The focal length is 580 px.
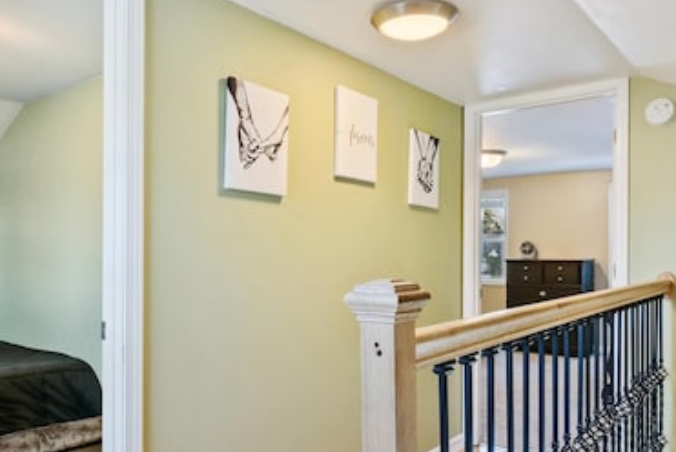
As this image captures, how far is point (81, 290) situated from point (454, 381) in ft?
7.33

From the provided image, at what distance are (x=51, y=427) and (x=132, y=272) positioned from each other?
172 cm

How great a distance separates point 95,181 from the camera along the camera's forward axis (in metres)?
3.23

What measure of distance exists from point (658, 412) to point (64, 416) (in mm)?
2904

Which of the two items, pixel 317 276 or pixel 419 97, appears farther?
pixel 419 97

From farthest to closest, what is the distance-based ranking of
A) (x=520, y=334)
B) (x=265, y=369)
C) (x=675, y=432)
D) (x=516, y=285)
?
(x=516, y=285), (x=675, y=432), (x=265, y=369), (x=520, y=334)

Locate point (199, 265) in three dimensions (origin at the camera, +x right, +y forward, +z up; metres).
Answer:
(-0.47, 1.95, -0.14)

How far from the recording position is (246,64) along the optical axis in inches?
84.1

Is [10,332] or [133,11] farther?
[10,332]

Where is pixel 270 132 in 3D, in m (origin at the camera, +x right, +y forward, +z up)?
(-0.25, 2.19, 0.35)

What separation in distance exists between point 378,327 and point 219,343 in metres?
1.20

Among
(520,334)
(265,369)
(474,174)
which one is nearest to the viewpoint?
(520,334)

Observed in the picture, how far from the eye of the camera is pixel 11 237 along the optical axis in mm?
3925

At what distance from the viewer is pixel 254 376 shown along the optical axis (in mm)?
2132

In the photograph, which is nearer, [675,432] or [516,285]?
[675,432]

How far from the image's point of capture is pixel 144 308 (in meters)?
1.77

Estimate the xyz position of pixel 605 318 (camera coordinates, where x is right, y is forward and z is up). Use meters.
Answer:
(0.93, 1.97, -0.32)

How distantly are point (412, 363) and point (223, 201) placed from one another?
1.23 meters

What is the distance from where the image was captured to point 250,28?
2.15 meters

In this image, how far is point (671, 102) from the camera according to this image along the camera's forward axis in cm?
274

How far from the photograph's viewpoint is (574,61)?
2650 millimetres

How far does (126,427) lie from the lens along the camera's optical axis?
67.1 inches

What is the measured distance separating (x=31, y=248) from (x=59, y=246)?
359 millimetres
